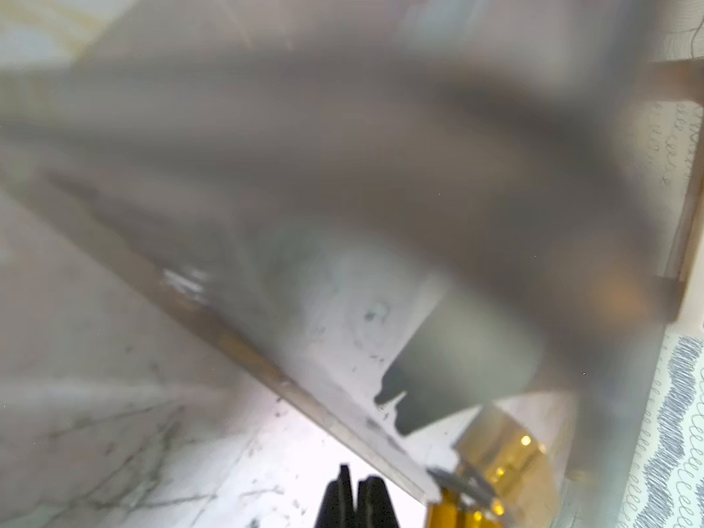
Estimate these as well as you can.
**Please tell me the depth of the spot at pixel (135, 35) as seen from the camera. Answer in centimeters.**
Looks like 6.9 cm.

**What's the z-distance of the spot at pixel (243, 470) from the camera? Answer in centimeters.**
Somewhere near 10.9 cm.

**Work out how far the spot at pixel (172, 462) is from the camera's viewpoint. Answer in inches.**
3.6 in from the camera.

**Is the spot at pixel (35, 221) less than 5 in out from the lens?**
Yes

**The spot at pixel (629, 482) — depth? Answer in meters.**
0.596 m, roughly.

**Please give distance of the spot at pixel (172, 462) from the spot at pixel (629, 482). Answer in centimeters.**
About 69.1 cm, straight-line.

